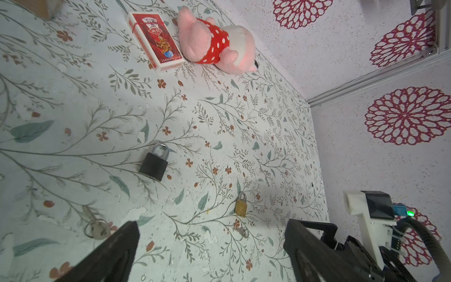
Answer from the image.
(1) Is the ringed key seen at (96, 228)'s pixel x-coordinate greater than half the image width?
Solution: No
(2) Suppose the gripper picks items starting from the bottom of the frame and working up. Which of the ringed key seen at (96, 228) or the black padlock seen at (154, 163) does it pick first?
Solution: The ringed key
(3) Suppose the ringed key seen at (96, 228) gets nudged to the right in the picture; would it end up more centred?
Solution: Yes
